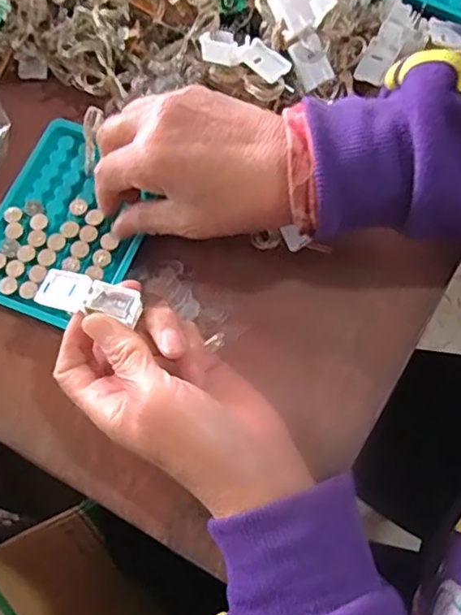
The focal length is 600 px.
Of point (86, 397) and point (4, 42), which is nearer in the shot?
point (86, 397)

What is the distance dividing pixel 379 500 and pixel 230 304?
0.314 m

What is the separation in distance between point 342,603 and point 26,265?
259 mm

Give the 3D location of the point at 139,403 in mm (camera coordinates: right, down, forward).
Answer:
(-41, 44, 266)

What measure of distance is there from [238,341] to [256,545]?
0.416 feet

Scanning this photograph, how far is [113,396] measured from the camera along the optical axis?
0.289 metres

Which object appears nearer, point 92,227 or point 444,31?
point 92,227

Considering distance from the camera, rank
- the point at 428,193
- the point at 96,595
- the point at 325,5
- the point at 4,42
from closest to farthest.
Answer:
the point at 428,193 → the point at 325,5 → the point at 4,42 → the point at 96,595

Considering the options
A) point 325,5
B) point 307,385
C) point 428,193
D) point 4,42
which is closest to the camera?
point 428,193

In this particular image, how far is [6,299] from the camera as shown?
1.179 ft

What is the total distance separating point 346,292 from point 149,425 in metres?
0.153

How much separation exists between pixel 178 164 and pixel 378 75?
172mm

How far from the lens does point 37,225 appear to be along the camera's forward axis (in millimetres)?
376

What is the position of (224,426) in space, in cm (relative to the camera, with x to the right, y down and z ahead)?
(-0.3, 5.4, 26.5)

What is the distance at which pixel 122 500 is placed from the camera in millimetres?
311

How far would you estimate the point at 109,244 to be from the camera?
1.202 feet

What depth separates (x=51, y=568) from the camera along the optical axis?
1.804 ft

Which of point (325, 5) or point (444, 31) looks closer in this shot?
point (325, 5)

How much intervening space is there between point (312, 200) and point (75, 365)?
0.472 ft

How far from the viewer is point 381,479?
0.569 m

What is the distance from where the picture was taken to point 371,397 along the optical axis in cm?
33.1

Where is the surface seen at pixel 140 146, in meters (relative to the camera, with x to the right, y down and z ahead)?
(-0.045, -0.078, 0.305)

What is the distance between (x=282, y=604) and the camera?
250mm
